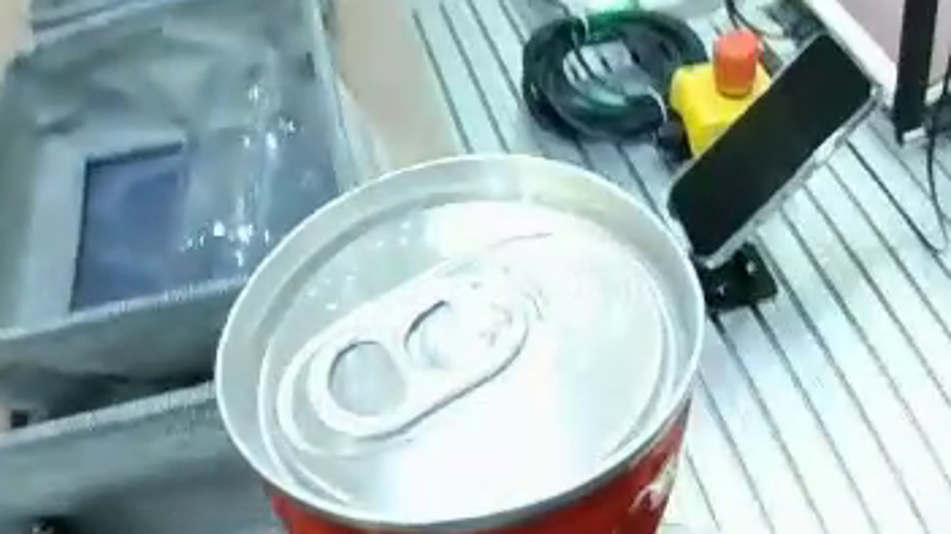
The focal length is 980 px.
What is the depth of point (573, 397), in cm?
9.0
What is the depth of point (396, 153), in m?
0.63
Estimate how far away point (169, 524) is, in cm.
43.8
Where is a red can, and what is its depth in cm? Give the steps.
Pixel: (459, 361)
Endpoints: (289, 527), (688, 261)
Apparent size = √((688 - 289)² + (527 - 261)²) = 480 px
Physical size ≈ 4.8 cm
Depth = focal length · physical size / apparent size = 980 · 4.8 / 480 = 9.8 cm
